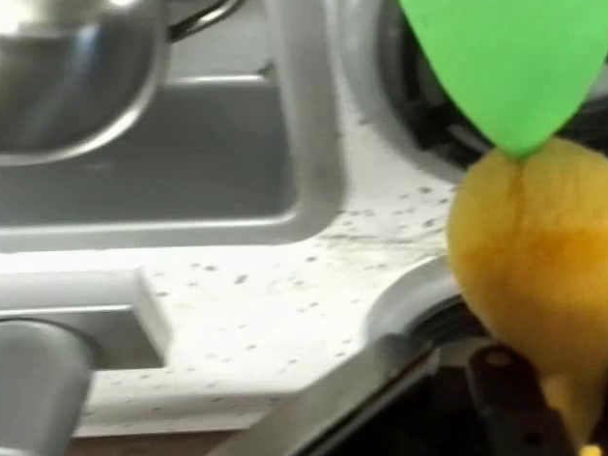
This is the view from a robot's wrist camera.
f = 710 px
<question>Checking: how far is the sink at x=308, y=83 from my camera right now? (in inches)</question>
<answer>Roughly 8.3 in.</answer>
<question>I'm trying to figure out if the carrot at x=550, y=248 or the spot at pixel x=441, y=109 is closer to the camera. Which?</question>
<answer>The carrot at x=550, y=248, by the look of it.</answer>
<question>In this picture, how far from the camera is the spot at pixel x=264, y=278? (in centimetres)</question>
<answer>29.6 cm.</answer>
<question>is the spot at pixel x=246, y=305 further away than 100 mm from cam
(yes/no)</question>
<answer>yes</answer>
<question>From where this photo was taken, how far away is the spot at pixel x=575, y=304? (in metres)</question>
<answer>Its depth is about 0.124 m.</answer>
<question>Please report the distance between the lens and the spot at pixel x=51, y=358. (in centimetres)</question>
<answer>Its depth is about 30.9 cm.</answer>
